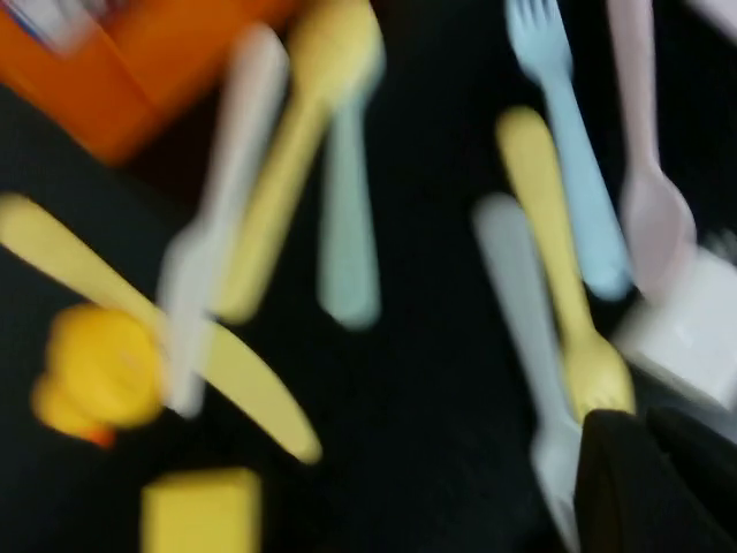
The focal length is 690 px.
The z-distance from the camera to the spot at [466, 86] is 325 millimetres.
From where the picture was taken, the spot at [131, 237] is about 308 millimetres away.
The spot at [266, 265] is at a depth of 310 millimetres.
